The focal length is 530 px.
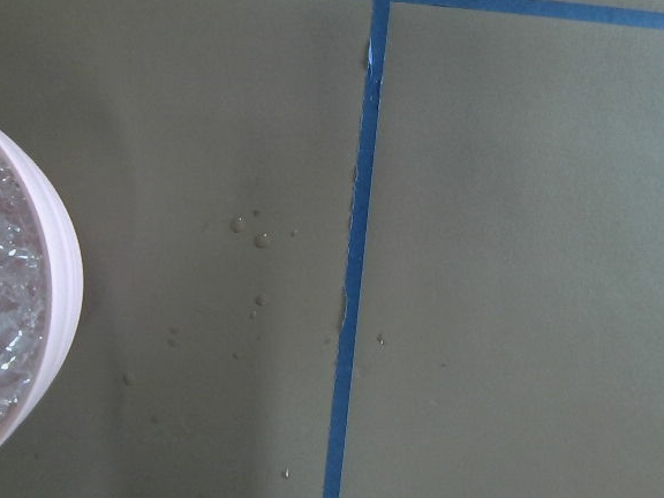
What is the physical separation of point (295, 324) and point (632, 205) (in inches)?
8.54

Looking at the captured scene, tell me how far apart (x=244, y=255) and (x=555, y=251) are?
0.188 meters

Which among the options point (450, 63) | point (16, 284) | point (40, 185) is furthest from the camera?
point (450, 63)

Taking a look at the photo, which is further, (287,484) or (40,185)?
(287,484)

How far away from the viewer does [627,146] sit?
0.319m

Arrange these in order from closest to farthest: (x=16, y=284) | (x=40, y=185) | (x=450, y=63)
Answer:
(x=40, y=185)
(x=16, y=284)
(x=450, y=63)

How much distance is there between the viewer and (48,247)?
9.10 inches

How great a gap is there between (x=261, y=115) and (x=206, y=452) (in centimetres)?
20.7

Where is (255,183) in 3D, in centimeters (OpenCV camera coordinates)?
(-4.6, -3.9, 32.2)

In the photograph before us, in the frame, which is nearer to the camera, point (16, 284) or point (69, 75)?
point (16, 284)

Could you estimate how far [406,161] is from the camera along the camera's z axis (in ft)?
1.052

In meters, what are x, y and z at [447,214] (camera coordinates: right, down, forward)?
(0.070, -0.021, 0.322)

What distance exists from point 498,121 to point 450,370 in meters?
0.154

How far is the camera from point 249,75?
1.050 feet

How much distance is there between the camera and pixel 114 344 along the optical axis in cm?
32.7

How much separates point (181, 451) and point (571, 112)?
31.4cm

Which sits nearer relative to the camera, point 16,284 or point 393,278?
point 16,284

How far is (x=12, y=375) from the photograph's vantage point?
275 mm

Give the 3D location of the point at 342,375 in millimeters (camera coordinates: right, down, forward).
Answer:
(7, 77, 326)

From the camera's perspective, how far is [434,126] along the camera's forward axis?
1.049 feet

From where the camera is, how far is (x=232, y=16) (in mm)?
319

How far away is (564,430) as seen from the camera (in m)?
0.325

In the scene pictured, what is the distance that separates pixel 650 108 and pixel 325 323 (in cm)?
23.5
